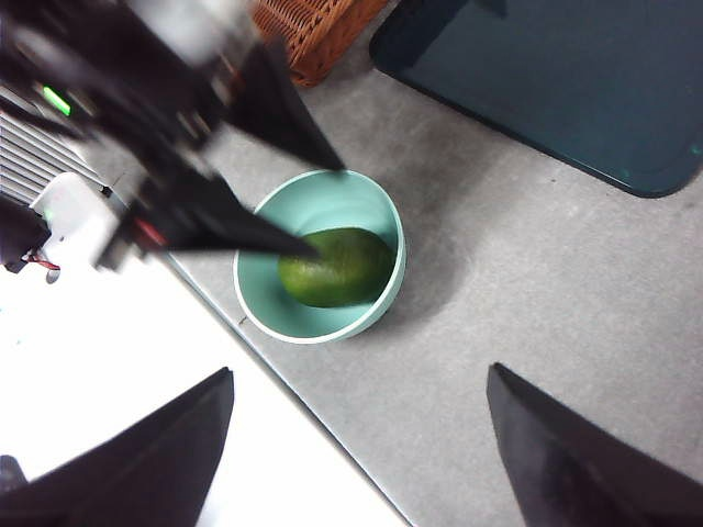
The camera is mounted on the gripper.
Measure the sideways offset of the teal bowl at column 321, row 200 from the jaws. -> Something like 0.029 m left.
How far does the hand have to reach forward to get level with the teal bowl? -> Approximately 0.248 m.
